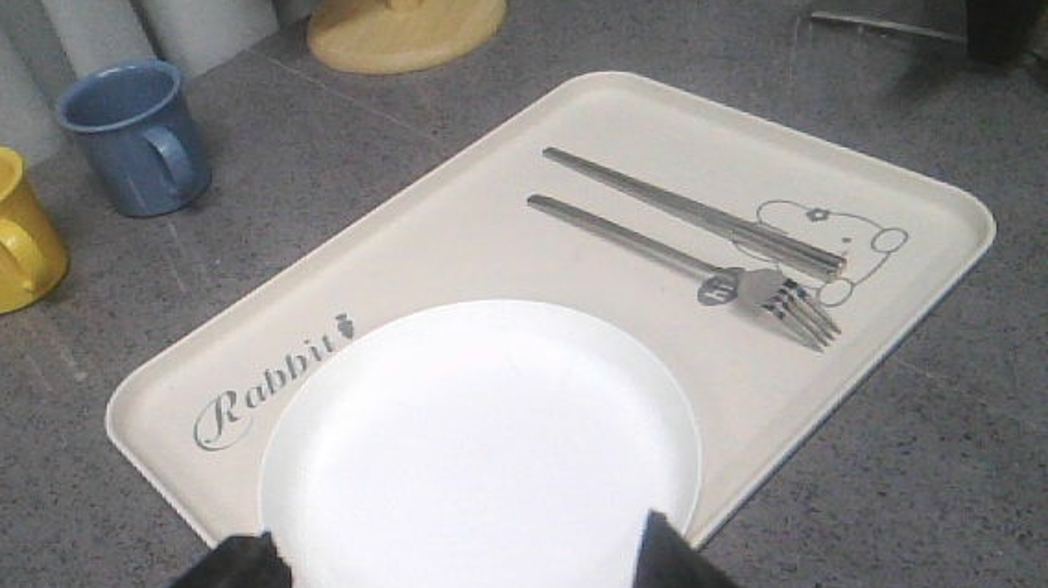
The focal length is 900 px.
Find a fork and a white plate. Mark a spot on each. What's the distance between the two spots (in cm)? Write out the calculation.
Fork: at (766, 292), depth ≈ 43.8 cm
White plate: at (464, 476), depth ≈ 38.9 cm
Offset across the image ≈ 16.9 cm
Depth offset = 43.8 − 38.9 = 4.9 cm
Distance = √(offset across the image² + depth offset²) = √(16.9² + 4.9²) = 17.6 cm
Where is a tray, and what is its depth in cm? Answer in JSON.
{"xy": [192, 415], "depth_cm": 44.0}
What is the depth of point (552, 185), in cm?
52.0
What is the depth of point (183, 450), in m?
0.43
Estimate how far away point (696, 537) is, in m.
0.35
